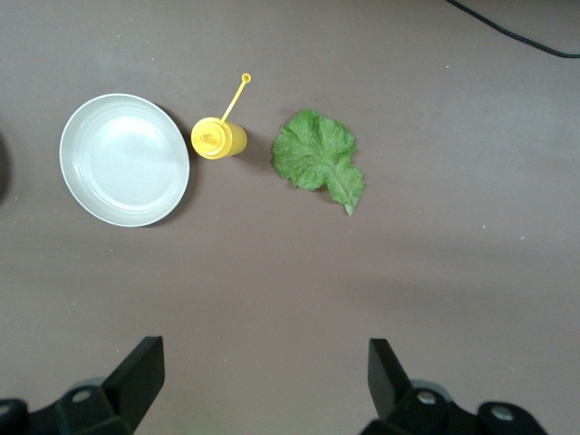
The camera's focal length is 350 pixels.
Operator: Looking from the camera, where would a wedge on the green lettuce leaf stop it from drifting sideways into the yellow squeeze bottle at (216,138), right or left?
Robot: left
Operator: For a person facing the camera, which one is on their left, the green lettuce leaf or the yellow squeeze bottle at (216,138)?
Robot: the green lettuce leaf
